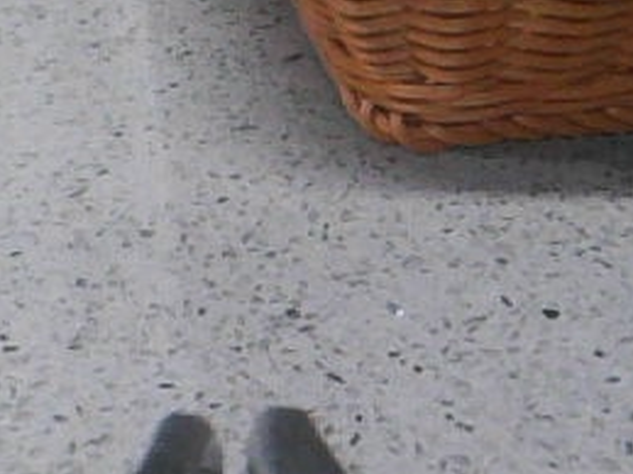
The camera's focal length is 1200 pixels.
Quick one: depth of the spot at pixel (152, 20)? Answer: 11.5 in
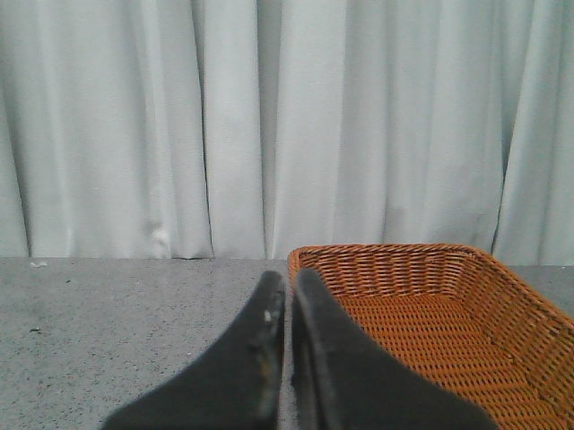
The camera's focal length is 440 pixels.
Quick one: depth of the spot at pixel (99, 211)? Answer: 26.0 in
